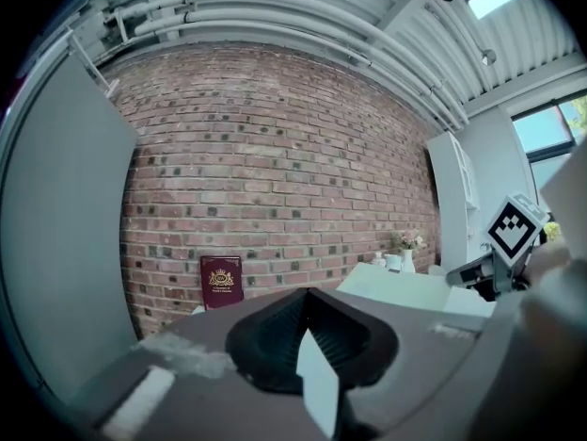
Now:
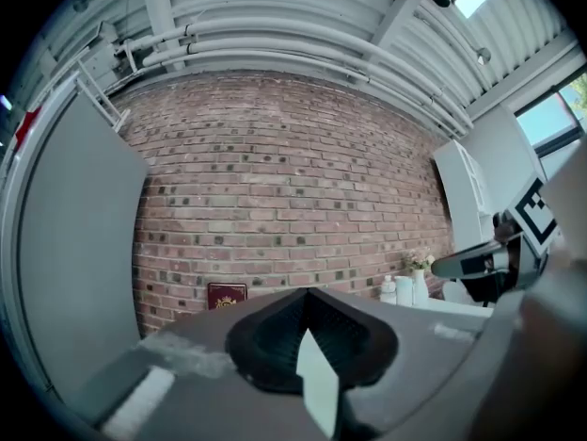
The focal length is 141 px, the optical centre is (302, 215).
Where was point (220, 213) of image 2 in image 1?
[213, 183]
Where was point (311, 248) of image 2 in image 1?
[306, 222]
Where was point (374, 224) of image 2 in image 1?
[367, 203]
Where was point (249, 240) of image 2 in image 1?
[244, 212]
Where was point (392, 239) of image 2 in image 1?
[383, 219]
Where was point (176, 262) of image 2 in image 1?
[166, 235]
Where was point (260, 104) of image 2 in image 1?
[258, 75]
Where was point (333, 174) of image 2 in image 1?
[330, 151]
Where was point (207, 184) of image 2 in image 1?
[200, 153]
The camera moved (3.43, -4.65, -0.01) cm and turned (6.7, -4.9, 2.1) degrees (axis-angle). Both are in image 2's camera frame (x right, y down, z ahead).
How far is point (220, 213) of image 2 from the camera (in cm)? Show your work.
Match in image 1: (213, 183)
Lens distortion: too large to triangulate
Estimated depth ≈ 57.9 cm
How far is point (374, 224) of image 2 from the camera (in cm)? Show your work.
Match in image 1: (367, 203)
Lens distortion: small
Without the rotation = (367, 203) rotated by (-6.7, 4.9, -2.1) degrees = (382, 217)
Disparity in x = 382 - 374 = 8 px, too small to triangulate
Estimated depth ≈ 74.0 cm
